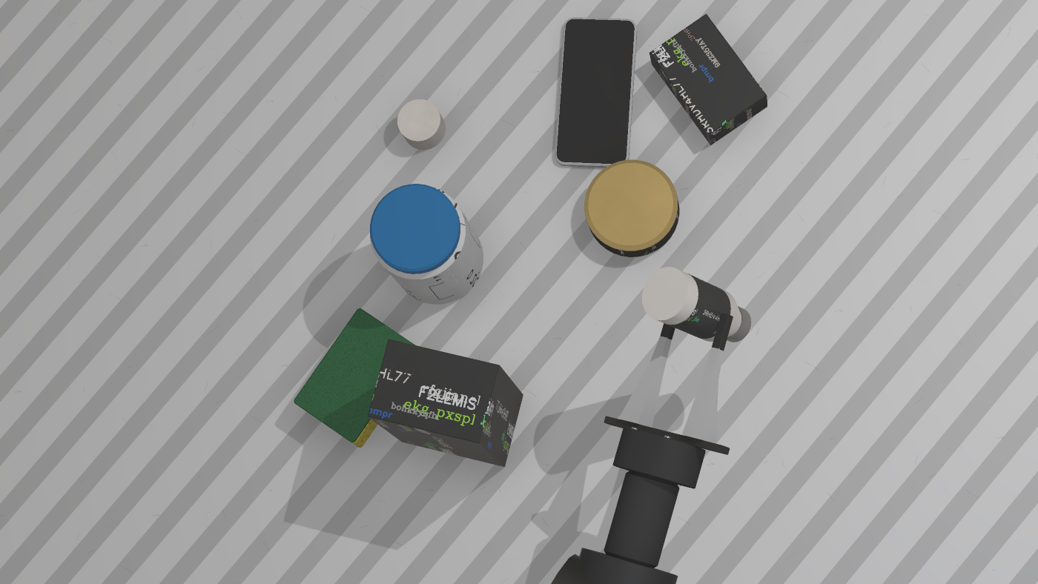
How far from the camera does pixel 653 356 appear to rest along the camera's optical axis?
178.7 centimetres

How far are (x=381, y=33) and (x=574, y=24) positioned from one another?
0.185 m

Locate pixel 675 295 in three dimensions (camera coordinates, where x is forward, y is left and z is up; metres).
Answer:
(1.727, -0.124, -0.003)

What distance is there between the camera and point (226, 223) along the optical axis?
2.036 metres

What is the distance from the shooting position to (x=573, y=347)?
6.469 ft

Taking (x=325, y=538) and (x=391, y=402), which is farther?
(x=325, y=538)

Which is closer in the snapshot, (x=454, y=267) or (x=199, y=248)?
(x=454, y=267)

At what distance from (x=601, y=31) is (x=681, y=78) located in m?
0.099

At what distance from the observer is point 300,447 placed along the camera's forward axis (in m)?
1.985

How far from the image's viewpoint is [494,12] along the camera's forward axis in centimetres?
204.5

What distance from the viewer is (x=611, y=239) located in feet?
6.402

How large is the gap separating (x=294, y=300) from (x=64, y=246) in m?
0.231

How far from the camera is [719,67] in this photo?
6.456 feet

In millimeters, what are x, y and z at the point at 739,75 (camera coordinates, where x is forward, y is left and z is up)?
(1964, -200, 196)

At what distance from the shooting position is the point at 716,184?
6.514ft

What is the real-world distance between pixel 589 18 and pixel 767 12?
0.541 feet

